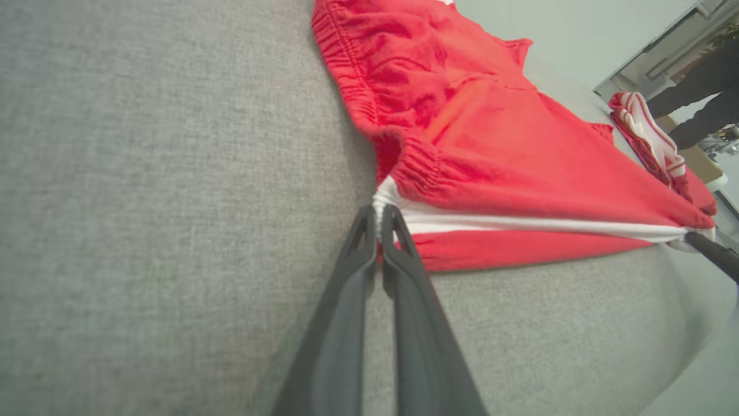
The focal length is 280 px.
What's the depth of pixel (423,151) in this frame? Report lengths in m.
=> 0.13
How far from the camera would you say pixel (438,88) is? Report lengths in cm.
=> 16
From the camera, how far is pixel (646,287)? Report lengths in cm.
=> 22
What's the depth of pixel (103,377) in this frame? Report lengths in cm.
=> 7
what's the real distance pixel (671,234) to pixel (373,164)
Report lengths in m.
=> 0.30
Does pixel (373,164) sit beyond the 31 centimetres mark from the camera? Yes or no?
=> No.
